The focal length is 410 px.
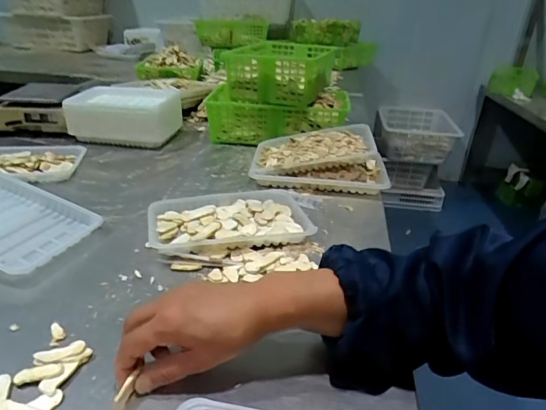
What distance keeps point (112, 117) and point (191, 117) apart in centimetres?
34.8

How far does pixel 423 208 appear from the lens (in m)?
2.50

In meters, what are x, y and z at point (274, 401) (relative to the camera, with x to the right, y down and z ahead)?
(0.001, 0.175, 0.364)

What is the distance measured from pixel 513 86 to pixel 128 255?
2248mm

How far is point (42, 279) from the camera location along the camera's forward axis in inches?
20.13

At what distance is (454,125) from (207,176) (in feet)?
7.57

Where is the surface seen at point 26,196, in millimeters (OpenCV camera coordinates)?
(-391, -14, 644)

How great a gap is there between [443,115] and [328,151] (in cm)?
214.9

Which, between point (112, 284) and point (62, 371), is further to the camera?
point (112, 284)

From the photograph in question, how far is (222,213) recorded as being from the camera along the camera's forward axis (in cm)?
64.8

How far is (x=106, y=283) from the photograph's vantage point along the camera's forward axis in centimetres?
50.3

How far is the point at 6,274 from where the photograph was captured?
50.4cm

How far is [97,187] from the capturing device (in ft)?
2.54

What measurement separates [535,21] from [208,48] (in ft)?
5.71

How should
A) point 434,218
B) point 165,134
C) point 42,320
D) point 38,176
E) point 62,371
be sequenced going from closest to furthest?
point 62,371
point 42,320
point 38,176
point 165,134
point 434,218

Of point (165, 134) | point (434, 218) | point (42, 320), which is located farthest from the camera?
point (434, 218)

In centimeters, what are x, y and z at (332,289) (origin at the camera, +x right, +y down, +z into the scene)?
(5.3, 7.5, 36.7)

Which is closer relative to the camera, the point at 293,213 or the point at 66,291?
the point at 66,291

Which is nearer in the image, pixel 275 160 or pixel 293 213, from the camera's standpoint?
pixel 293 213

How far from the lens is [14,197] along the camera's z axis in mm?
640

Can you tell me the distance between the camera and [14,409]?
34.1 centimetres

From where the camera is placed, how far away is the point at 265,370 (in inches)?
16.56

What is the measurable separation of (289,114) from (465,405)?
658 millimetres
